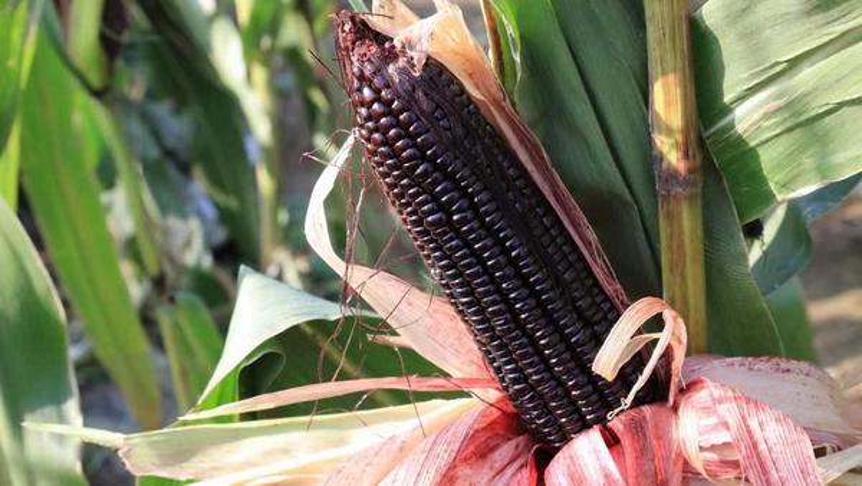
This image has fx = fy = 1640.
Please, the length of the corn cob?
[1] 17 cm [2] 10 cm
1
With the gripper opened to 8 cm, will the corn cob fit between the fingers?
[1] No [2] Yes
2
What's the 3D distance the pink husk leaf at (342, 391) to the corn cob at (483, 233)?
[1] 22 cm [2] 47 cm [3] 99 cm [4] 10 cm
4
